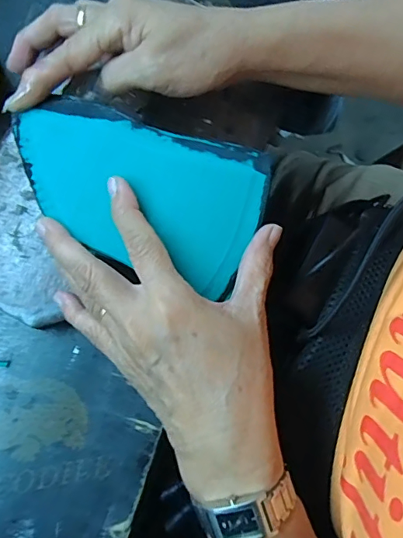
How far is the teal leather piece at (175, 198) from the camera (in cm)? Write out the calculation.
Edges: (12, 128), (264, 205)
Physical size ~ 16.0 cm
Apparent size = sqrt((264 - 12)**2 + (205 - 128)**2) = 264 px
Focal length ~ 480 px
Distance = focal length * physical size / apparent size = 480 * 16.0 / 264 = 29.1 cm
